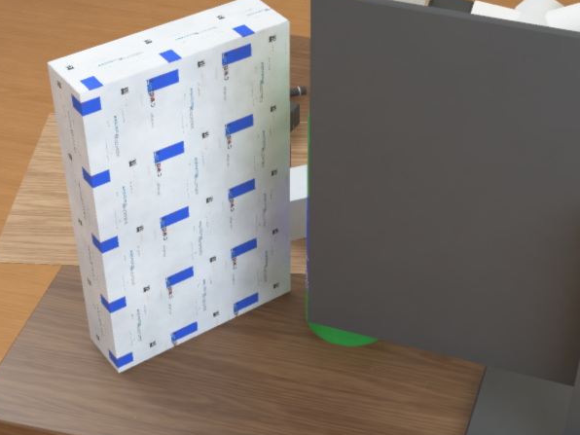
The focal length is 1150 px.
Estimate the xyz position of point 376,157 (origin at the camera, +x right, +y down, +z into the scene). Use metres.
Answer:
(0.067, -0.047, 0.887)

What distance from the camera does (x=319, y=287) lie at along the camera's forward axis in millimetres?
993

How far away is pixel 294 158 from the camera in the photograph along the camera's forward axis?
1.344m

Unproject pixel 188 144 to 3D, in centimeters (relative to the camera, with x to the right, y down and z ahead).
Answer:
(-8.6, -6.2, 97.8)

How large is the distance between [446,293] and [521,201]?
0.119 m

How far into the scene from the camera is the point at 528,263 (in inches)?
35.39

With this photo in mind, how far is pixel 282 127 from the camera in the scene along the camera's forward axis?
1035 millimetres

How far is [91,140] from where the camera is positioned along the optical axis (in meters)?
0.915

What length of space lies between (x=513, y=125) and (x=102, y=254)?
1.220ft

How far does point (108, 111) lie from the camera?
2.984ft

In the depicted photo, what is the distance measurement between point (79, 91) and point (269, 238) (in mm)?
285

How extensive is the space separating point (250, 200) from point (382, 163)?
0.205 meters

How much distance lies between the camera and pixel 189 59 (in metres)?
0.930

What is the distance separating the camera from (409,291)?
0.960m

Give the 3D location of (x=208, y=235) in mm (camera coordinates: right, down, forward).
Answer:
(-74, 17, 1052)

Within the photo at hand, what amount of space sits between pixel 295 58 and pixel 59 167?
0.364 m

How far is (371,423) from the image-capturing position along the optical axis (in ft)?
3.383
